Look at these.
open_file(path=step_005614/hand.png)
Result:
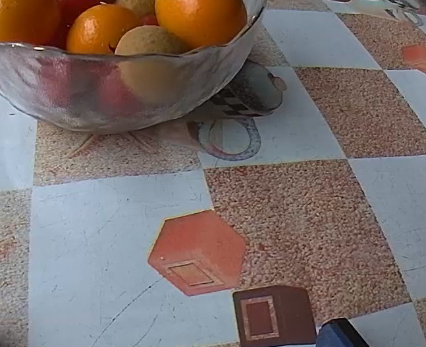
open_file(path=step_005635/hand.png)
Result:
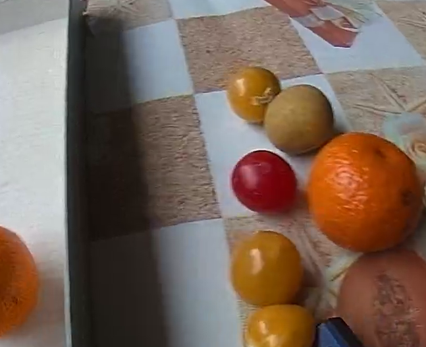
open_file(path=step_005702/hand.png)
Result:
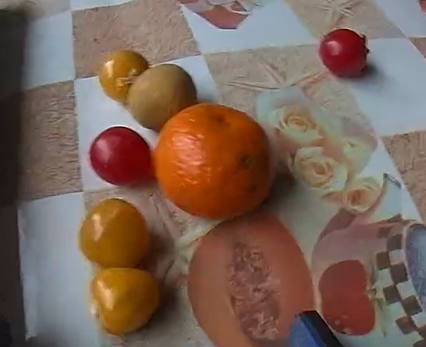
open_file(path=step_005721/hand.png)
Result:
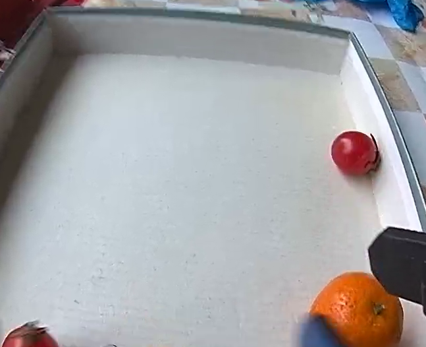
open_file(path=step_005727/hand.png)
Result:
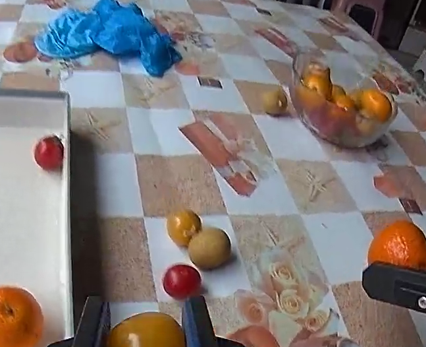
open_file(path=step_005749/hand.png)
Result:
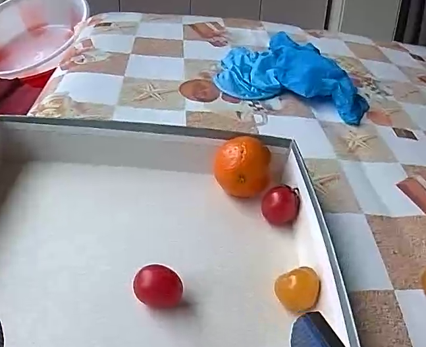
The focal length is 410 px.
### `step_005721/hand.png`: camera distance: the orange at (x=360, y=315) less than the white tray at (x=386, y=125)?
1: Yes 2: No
1: Yes

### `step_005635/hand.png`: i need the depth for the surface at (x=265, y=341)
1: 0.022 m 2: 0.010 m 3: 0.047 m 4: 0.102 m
4: 0.102 m

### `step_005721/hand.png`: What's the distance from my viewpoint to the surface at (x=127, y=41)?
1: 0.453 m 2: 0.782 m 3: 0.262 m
3: 0.262 m

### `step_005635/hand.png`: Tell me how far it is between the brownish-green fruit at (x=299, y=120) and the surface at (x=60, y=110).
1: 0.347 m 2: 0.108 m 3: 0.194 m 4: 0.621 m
2: 0.108 m

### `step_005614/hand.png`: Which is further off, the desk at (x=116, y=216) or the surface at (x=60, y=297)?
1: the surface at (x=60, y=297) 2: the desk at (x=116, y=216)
2: the desk at (x=116, y=216)

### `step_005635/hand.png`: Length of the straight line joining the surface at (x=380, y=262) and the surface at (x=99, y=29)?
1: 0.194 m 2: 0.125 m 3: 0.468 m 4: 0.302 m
1: 0.194 m

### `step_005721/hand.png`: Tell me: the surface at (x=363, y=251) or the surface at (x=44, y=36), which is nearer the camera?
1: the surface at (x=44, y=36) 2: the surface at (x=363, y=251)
2: the surface at (x=363, y=251)

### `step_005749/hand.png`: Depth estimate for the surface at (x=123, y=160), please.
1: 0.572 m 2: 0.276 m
2: 0.276 m

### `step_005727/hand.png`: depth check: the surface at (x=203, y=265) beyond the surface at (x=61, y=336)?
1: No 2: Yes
2: Yes

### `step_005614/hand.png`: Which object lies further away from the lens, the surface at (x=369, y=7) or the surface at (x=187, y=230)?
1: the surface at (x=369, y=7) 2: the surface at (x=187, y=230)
1: the surface at (x=369, y=7)

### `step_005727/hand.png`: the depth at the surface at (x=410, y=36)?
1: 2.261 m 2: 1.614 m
1: 2.261 m

